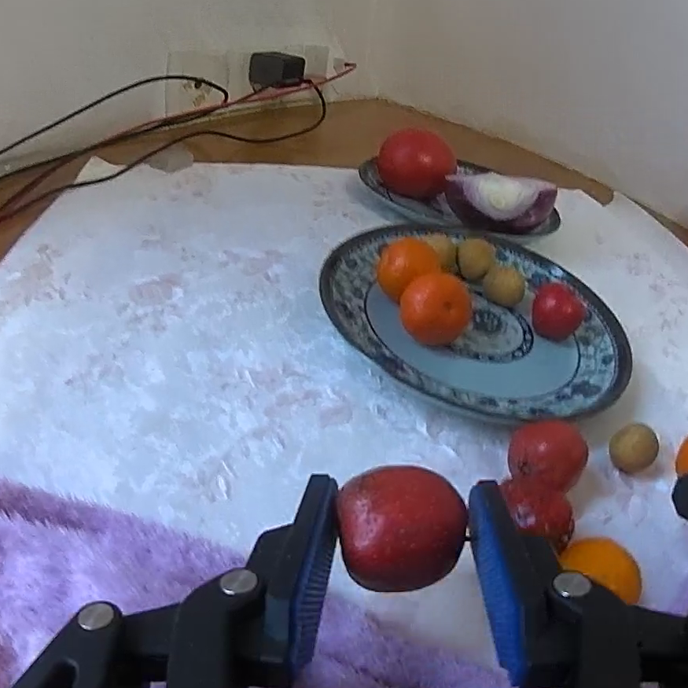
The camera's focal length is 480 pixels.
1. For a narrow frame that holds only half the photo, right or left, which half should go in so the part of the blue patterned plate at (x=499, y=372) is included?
right
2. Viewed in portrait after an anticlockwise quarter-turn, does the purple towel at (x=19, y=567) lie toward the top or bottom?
bottom
